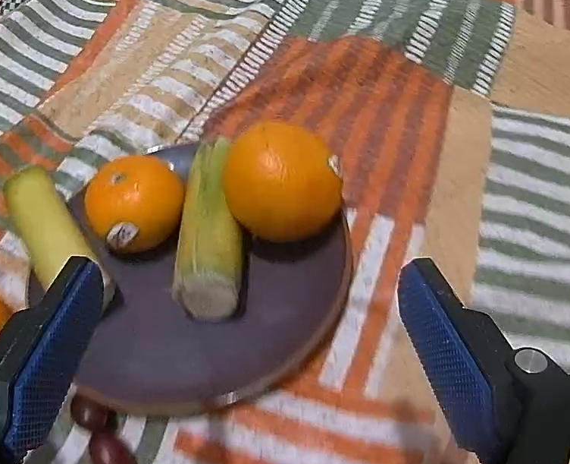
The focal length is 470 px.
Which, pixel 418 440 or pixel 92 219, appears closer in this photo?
pixel 418 440

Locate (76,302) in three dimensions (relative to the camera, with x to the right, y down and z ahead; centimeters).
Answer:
(-4.7, 1.7, 9.8)

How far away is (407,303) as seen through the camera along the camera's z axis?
0.116 m

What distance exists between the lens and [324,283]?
24.7 cm

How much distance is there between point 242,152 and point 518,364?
0.629 feet

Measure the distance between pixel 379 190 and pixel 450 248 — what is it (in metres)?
0.061

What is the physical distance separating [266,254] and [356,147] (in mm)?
102

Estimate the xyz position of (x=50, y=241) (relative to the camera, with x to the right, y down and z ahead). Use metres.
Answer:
(-0.135, 0.009, 0.249)

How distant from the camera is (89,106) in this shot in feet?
1.233

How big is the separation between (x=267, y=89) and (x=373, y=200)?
132mm

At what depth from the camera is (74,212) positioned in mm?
294

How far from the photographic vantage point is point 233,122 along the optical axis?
345mm

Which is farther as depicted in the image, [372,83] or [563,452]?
[372,83]

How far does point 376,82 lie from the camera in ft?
1.227

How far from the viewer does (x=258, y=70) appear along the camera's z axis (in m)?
0.381

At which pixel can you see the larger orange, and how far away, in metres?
(283, 181), 0.235 metres

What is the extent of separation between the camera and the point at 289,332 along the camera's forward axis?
23.5 cm

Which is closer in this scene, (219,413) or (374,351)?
(219,413)
